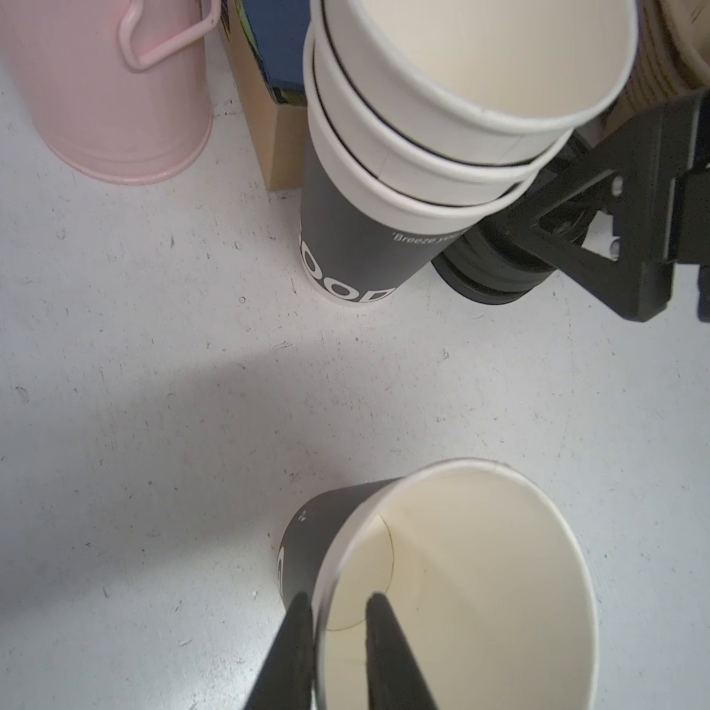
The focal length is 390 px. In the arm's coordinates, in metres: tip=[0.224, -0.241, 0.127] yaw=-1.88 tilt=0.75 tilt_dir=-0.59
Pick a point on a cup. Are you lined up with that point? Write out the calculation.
Cup: pixel (561, 55)
Going straight down, the gripper lands at: (323, 607)
Offset right in the image: about 0.061 m
Offset up in the image: about 0.136 m
Image right, in the arm's axes = (cos(yaw), sin(yaw)) = (cos(-1.88), sin(-1.88)) = (-0.304, -0.953)
Image up, in the arm's axes = (-sin(yaw), cos(yaw)) = (0.953, -0.304)
Move = offset right * image right + offset up * image up = 0.061 * (-0.304, -0.953) + 0.136 * (0.953, -0.304) = (0.111, -0.099) m
New position = tip + move = (0.224, -0.241) + (0.111, -0.099) = (0.335, -0.340) m
Length of the move = sqrt(0.111^2 + (-0.099)^2) = 0.149 m
Lined up (within 0.02 m)? 0.149 >= 0.02, so no
